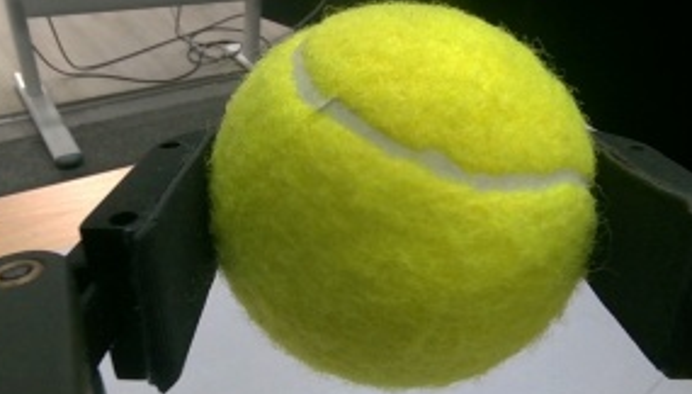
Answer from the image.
Tell me the distance from the camera to the tennis ball seen at column 404, row 195. ~0.075 m.
From the camera's viewpoint, is point column 163, row 27 closer in than point column 336, row 241? No.
Length of the straight line joining the tennis ball seen at column 404, row 195 and point column 163, row 27? ~2.496 m.
Which is the more faraway one, point column 205, row 125 or point column 178, row 251? Point column 205, row 125.
So how far is point column 297, row 249 from point column 392, row 273? ~0.015 m.
